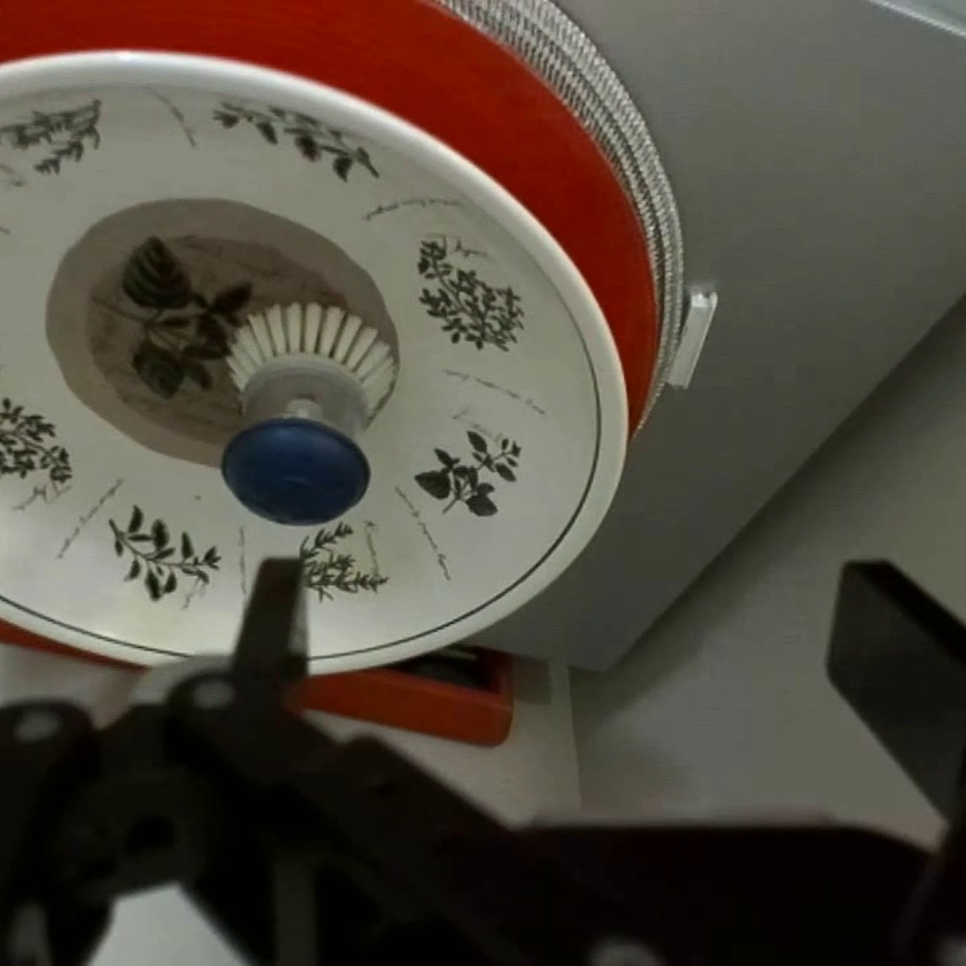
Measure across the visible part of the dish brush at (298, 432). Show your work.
Physical size ≈ 9.0 cm
Edges: (281, 522), (324, 307)
Size in the image = √((324 - 281)² + (522 - 307)²) = 219 px
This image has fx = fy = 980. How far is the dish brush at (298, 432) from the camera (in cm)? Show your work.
Depth = focal length · physical size / size in the image = 980 · 9.0 / 219 = 40.3 cm
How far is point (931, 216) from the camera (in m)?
0.394
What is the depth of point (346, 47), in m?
0.315
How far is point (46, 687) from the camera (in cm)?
56.3
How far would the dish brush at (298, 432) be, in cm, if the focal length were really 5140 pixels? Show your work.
Depth = focal length · physical size / size in the image = 5140 · 9.0 / 219 = 211.2 cm
